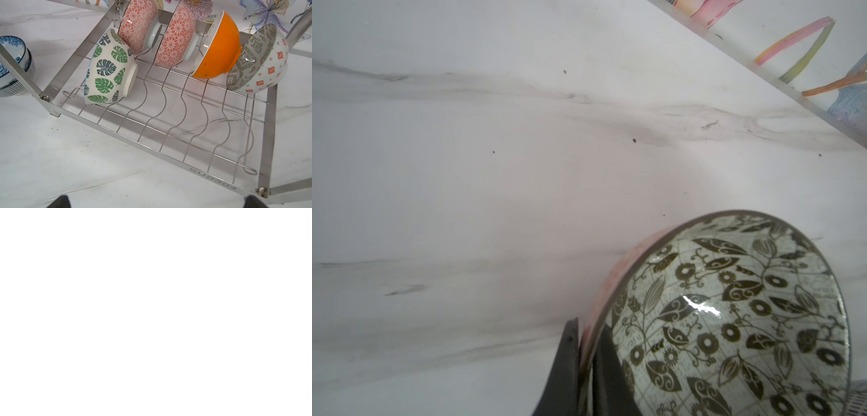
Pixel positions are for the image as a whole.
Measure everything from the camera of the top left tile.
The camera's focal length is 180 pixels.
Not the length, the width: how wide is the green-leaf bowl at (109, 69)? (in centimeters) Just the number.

6.6

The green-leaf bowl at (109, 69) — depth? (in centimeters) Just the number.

24.4

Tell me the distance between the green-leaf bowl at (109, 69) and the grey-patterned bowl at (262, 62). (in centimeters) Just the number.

22.1

